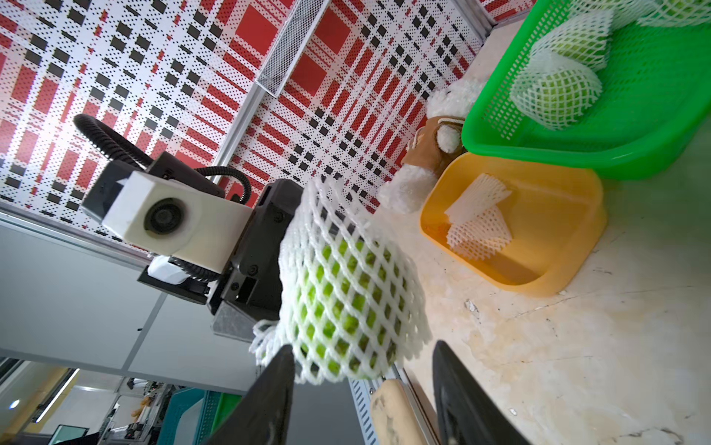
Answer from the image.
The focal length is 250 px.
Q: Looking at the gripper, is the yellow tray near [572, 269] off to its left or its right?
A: right
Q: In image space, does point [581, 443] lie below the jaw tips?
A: yes
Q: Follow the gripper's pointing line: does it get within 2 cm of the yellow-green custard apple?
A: yes
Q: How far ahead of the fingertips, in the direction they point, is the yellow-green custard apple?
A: around 2.4 cm
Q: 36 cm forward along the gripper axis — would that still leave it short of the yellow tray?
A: no
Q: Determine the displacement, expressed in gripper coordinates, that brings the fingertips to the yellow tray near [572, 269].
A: 24.1 cm to the right, 8.6 cm down, 16.7 cm forward
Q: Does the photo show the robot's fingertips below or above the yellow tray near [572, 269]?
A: below
